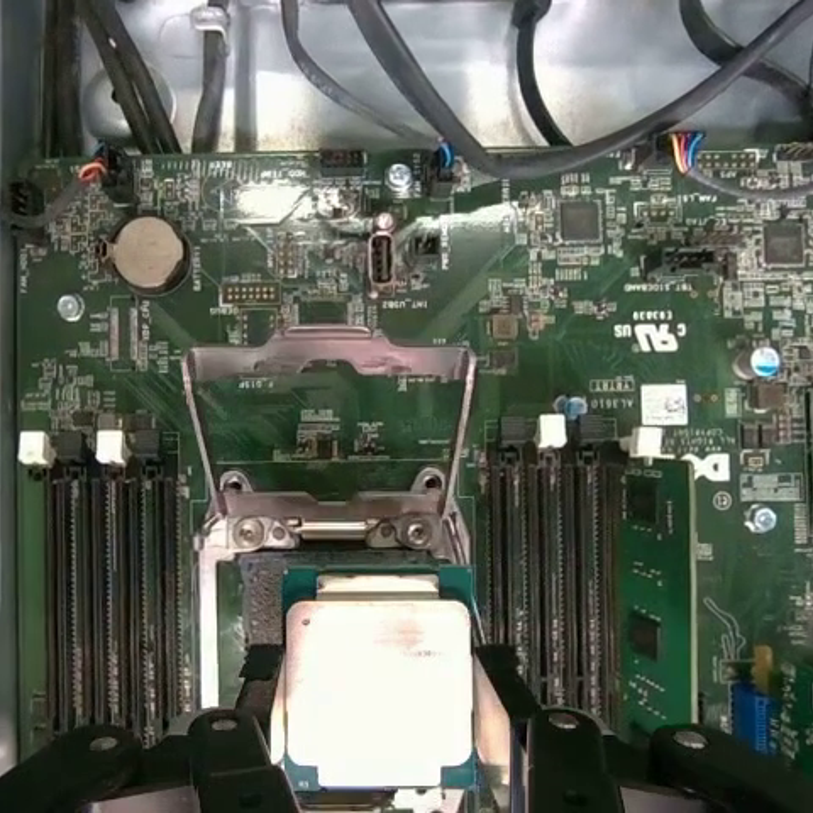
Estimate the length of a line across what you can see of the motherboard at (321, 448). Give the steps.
Actual span ≈ 21.6 cm
Opposite edges: (20, 453), (810, 442)
Span in the image = √((810 - 20)² + (453 - 442)²) = 790 px
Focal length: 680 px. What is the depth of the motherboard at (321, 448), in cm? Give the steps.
Depth = focal length · actual span / span in the image = 680 · 21.6 / 790 = 18.6 cm
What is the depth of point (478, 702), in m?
0.15
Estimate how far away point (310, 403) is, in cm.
19.0
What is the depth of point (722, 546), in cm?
18.8
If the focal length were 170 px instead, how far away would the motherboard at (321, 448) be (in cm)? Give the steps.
Depth = focal length · actual span / span in the image = 170 · 21.6 / 790 = 4.6 cm
